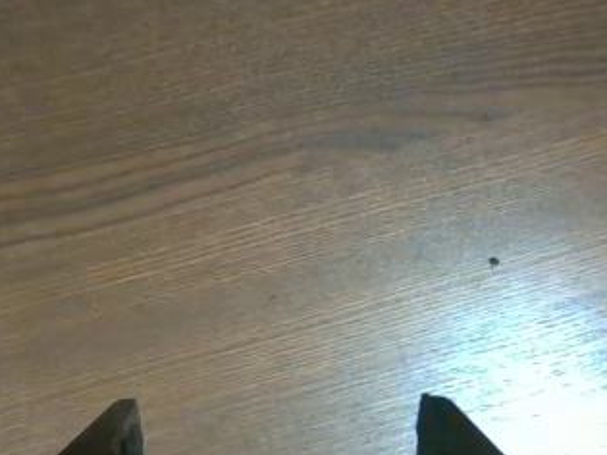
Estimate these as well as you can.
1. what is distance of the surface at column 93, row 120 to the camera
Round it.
27 cm
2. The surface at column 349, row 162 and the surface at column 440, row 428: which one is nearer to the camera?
The surface at column 440, row 428
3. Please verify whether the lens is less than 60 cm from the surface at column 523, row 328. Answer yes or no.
Yes
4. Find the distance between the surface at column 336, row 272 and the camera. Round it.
30 cm
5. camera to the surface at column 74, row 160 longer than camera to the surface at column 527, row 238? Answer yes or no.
No
